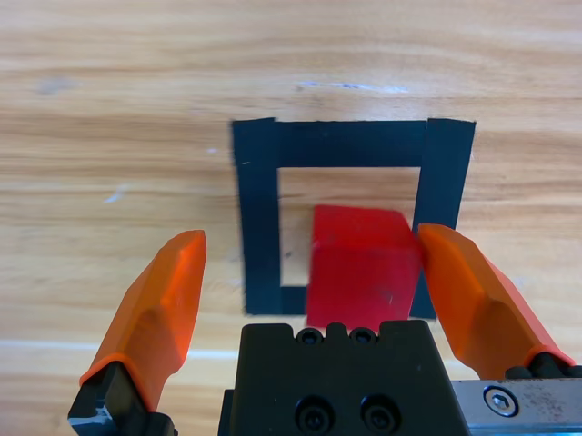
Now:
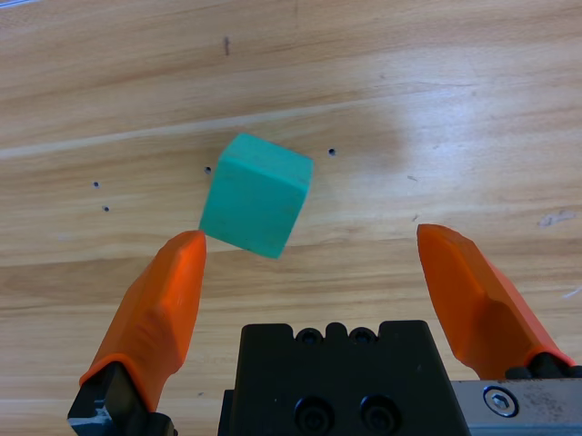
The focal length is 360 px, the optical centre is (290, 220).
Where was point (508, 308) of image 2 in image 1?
on the gripper
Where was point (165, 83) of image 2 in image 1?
out of view
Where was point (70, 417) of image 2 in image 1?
on the gripper
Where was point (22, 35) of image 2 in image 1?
out of view
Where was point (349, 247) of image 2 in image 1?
out of view
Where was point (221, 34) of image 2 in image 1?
out of view
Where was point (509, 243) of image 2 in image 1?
[18, 118]
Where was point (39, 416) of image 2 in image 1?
out of view
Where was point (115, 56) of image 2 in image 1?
out of view
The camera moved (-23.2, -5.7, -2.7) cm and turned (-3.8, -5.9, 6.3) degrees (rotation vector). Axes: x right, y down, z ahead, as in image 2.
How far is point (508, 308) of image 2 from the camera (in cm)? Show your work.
Match in image 1: it moves with the camera, so can't triangulate
Estimated depth ≈ 8.9 cm
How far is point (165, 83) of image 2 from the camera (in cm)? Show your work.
Match in image 1: out of view, so can't triangulate
Estimated depth ≈ 17.6 cm
